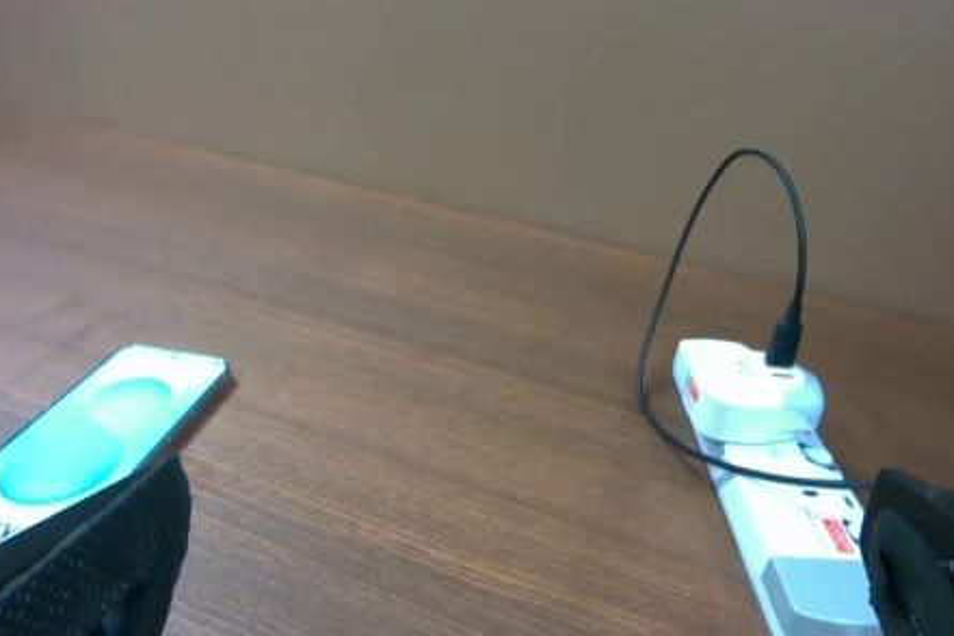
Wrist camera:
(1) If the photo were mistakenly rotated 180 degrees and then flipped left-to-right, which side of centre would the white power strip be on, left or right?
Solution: right
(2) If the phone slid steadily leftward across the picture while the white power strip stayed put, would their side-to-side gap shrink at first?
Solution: no
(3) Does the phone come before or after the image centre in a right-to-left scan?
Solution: after
